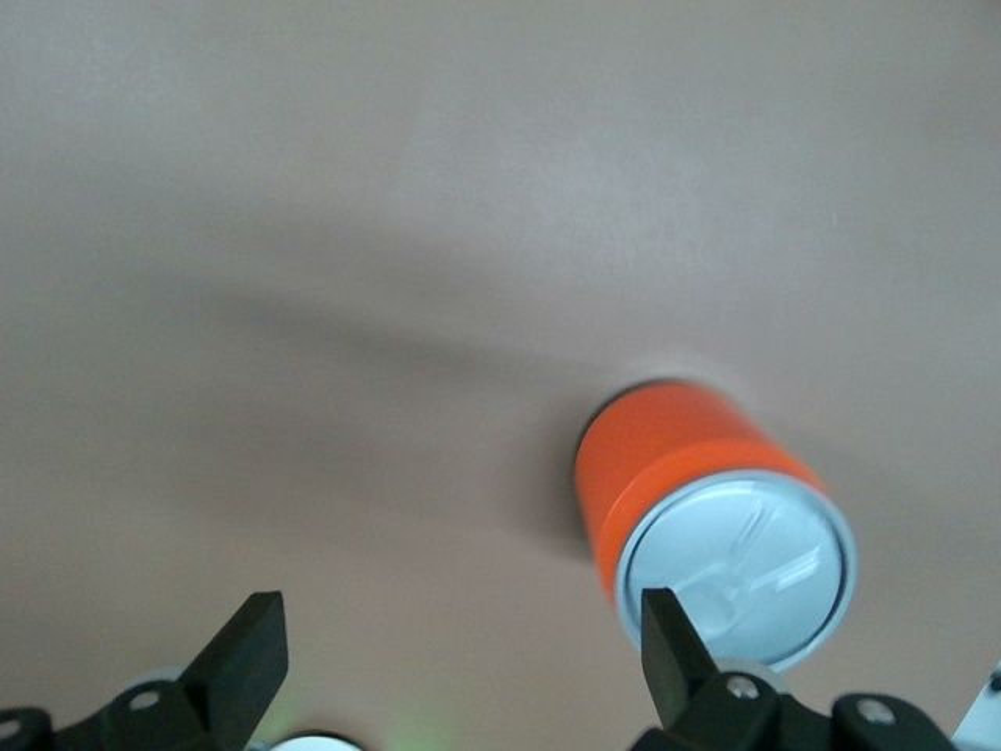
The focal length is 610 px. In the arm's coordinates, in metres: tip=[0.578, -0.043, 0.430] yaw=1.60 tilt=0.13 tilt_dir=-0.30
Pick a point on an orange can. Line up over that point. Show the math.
Orange can: at (690, 470)
Going straight down, the gripper lands at: (507, 333)
Gap right in the image: about 0.132 m
Gap up in the image: about -0.066 m
Image right, in the arm's axes = (cos(yaw), sin(yaw)) = (cos(1.60), sin(1.60)) = (-0.029, 1.000)
Image up, in the arm's axes = (-sin(yaw), cos(yaw)) = (-1.000, -0.029)
Move = gap right * image right + gap up * image up = 0.132 * (-0.029, 1.000) + (-0.066) * (-1.000, -0.029) = (0.062, 0.134) m
Goal = tip + move = (0.578, -0.043) + (0.062, 0.134) = (0.640, 0.091) m
Length of the move = sqrt(0.062^2 + 0.134^2) = 0.148 m
Lined up before the move (within 0.02 m)? 0.148 >= 0.02, so no
